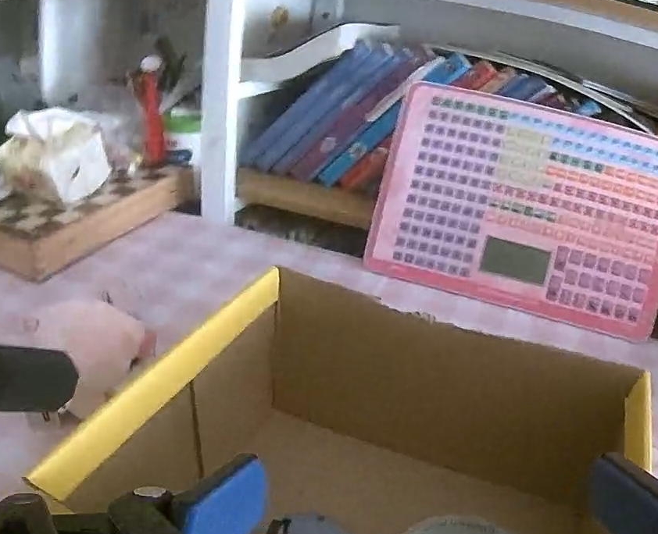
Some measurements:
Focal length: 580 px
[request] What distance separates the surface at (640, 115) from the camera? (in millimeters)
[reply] about 572mm
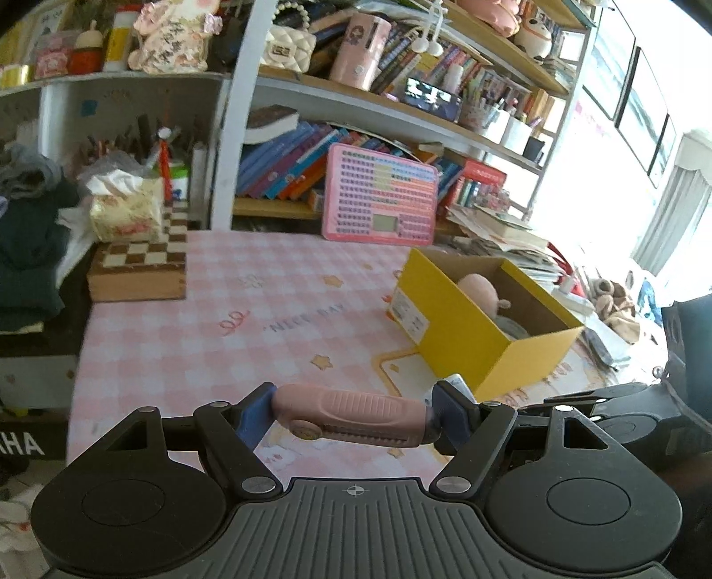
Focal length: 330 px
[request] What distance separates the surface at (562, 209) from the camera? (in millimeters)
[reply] about 1552mm
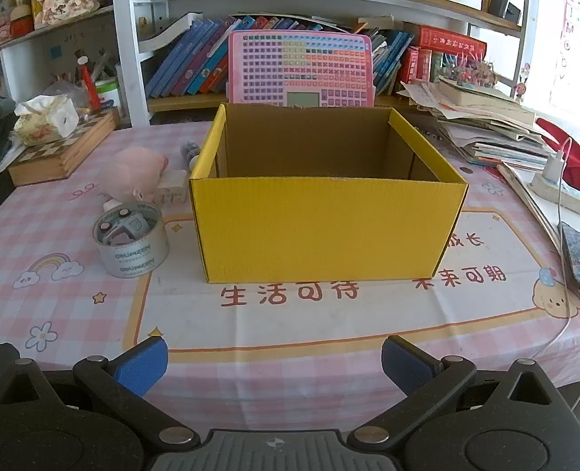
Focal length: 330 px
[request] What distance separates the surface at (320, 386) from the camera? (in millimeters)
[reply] about 251mm
